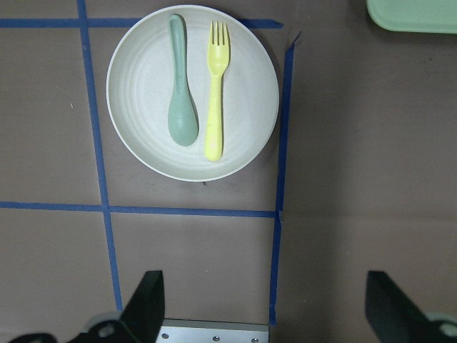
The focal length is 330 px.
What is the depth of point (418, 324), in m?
0.101
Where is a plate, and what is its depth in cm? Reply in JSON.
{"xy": [140, 71], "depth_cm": 40.0}
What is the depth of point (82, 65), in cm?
41.0
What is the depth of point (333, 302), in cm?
50.7
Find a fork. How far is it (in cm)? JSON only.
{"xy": [219, 41], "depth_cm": 38.1}
